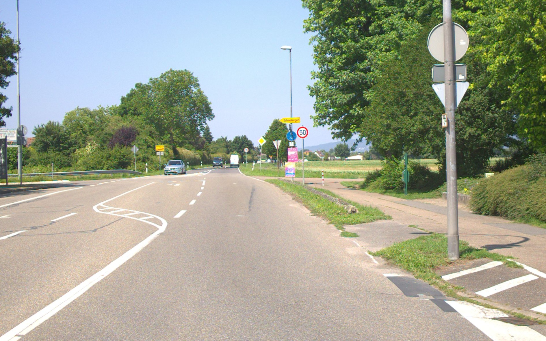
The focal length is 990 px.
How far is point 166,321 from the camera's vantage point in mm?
9143

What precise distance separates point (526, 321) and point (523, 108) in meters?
32.1

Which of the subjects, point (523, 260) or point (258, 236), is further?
point (258, 236)

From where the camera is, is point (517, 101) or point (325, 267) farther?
point (517, 101)

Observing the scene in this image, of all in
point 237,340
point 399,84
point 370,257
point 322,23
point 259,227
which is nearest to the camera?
point 237,340

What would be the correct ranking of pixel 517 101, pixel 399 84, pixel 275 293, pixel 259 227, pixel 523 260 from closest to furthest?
pixel 275 293 → pixel 523 260 → pixel 259 227 → pixel 517 101 → pixel 399 84

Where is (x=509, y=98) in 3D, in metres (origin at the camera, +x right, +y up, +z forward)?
(9.80, 2.95, 40.97)

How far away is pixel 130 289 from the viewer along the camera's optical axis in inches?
449

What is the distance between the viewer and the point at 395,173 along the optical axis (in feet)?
161

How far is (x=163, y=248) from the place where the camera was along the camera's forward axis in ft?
53.5

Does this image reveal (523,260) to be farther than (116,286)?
Yes

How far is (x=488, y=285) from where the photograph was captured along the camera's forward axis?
11.9m

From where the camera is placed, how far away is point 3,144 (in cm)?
5750

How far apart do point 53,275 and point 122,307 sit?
293 cm

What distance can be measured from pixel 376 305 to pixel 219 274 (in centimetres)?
306

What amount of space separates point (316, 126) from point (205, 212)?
23462 mm

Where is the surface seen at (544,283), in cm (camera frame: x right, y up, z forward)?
(326, -135, 1191)

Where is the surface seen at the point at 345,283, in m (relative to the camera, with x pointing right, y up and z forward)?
(0.90, -1.40, 12.31)

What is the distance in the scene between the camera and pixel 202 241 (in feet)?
57.9

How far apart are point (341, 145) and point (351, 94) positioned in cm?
408

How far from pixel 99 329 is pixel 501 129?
40099 millimetres

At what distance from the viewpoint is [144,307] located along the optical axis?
33.3 ft

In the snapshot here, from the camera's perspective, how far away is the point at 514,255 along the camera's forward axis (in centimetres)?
1478
